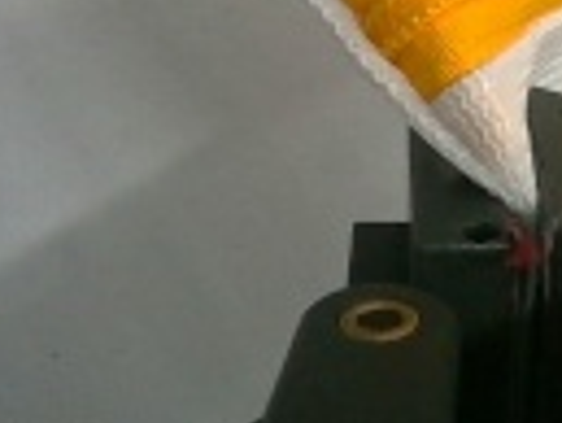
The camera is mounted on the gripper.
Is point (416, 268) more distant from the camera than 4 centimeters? Yep.
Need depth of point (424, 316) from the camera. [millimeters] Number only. 72
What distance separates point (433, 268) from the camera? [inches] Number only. 3.2
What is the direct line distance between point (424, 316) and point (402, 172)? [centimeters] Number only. 7.8
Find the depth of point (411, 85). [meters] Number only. 0.100
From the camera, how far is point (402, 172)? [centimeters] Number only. 14.9
